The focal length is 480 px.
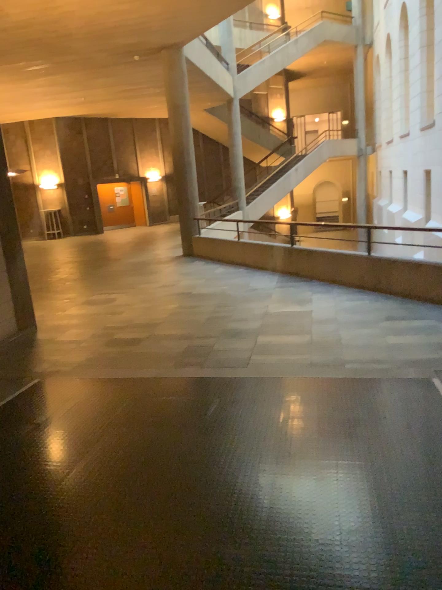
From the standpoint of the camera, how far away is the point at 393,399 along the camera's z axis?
3658 mm

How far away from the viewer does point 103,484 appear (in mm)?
2754

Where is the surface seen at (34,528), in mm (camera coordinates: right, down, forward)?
(-930, 1198, 2424)

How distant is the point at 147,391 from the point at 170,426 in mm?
759

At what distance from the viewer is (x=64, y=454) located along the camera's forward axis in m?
3.13

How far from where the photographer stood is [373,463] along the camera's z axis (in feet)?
9.14

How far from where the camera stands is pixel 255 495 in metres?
2.54

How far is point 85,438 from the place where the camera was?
334 cm

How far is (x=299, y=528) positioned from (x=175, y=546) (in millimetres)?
582

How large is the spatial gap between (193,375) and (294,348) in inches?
44.1

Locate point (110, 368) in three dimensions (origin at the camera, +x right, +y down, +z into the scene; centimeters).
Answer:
(-109, 80, 480)

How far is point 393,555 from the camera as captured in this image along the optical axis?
2.05 meters

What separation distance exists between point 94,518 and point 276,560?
3.13ft

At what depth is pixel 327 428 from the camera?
10.6 ft

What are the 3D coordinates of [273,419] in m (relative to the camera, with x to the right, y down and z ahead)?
(0.38, 0.93, 3.44)

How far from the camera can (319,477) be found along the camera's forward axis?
2672mm
